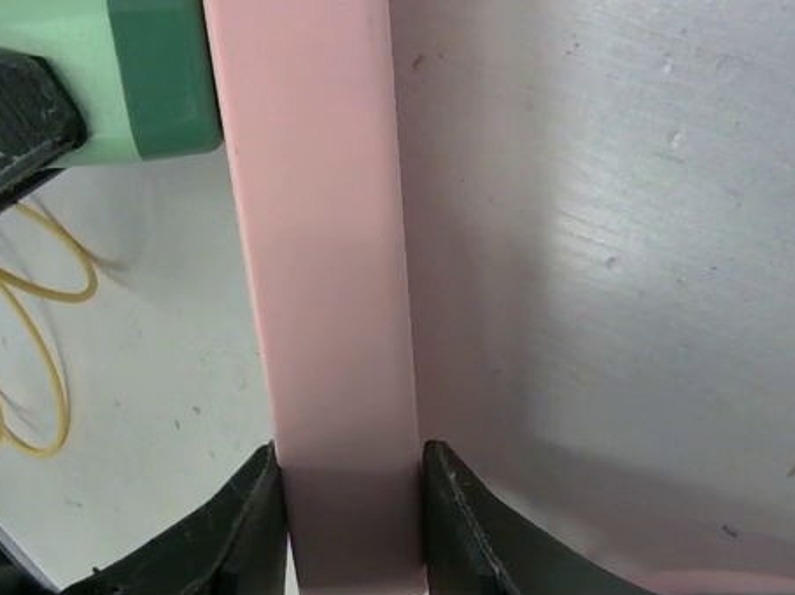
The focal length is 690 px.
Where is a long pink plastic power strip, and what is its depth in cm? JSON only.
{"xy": [300, 14], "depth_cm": 9.8}
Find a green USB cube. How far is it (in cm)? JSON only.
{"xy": [125, 41], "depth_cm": 10.0}
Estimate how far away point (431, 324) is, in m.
0.151
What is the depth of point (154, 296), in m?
0.215
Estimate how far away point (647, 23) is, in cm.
10.5
